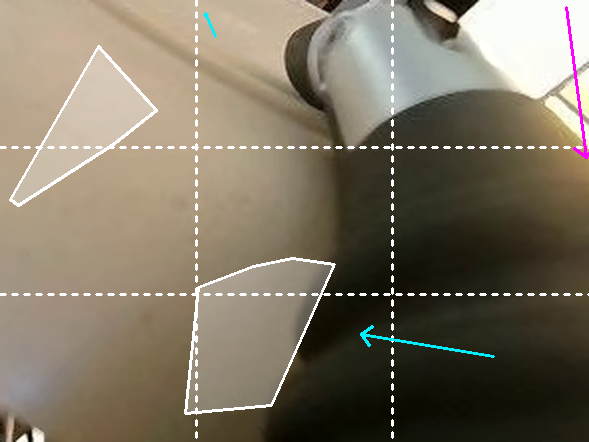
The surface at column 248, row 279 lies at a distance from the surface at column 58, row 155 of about 3 cm.
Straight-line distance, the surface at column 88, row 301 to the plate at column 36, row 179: 2 cm.
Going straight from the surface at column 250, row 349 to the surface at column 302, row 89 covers 4 cm.
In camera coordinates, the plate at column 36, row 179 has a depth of 8 cm.
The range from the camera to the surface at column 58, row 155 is 8 cm.
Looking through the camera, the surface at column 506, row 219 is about 6 cm away.
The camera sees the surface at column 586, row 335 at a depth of 6 cm.
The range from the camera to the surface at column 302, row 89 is 10 cm.
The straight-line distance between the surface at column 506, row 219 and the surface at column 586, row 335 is 1 cm.
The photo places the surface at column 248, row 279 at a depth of 8 cm.
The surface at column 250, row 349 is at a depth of 8 cm.
